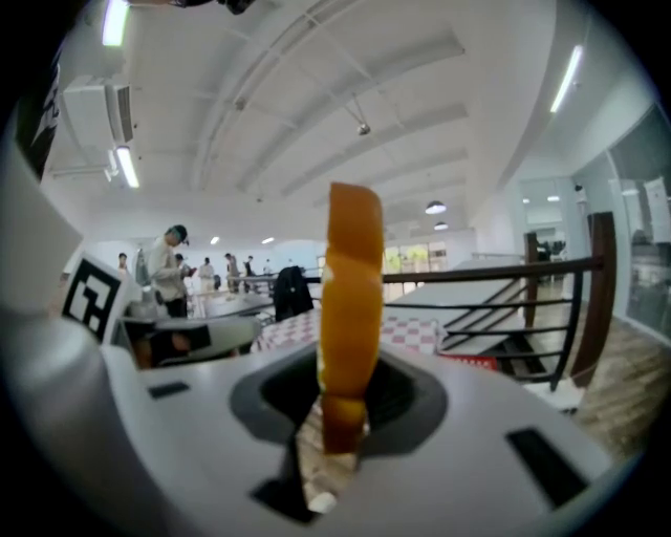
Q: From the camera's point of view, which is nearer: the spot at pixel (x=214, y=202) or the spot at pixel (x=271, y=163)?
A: spot at pixel (x=271, y=163)
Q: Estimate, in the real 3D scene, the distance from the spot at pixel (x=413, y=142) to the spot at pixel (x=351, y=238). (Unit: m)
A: 4.224
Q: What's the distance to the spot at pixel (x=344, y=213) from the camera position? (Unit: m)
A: 0.076
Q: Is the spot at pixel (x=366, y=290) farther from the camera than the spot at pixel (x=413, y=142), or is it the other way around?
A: spot at pixel (x=413, y=142)
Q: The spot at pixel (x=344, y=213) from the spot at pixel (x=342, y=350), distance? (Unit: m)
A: 0.068
